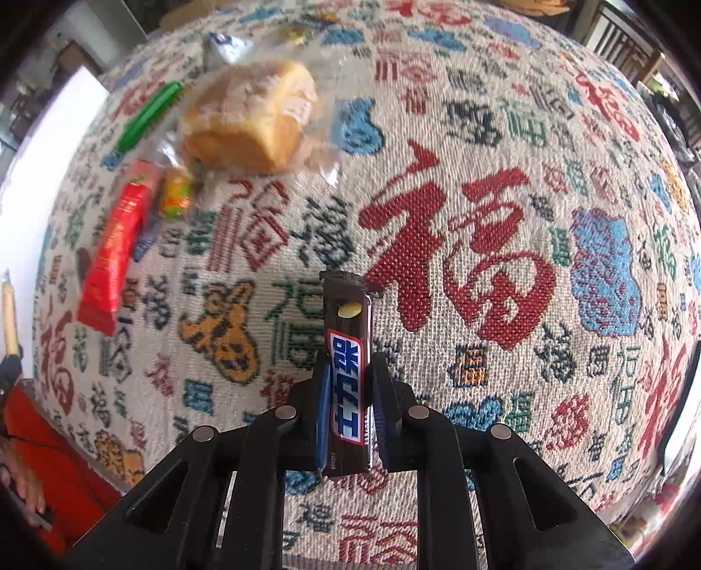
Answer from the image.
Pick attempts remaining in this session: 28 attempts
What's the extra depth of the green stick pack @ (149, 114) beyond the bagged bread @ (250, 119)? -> around 2.4 in
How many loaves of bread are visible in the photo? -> There is one loaf of bread visible.
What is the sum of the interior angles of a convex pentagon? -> 540 degrees
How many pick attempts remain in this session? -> There are 28 attempts remaining in this session.
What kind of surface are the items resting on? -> The items rest on a woven beige cloth decorated with multicoloured Chinese characters and other motifs.
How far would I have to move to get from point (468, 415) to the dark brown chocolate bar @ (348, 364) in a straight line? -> around 3.0 in
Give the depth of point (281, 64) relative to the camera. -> around 4.6 in
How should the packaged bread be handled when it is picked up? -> It should be grasped gently with light pressure, as it is soft and could easily be crushed.
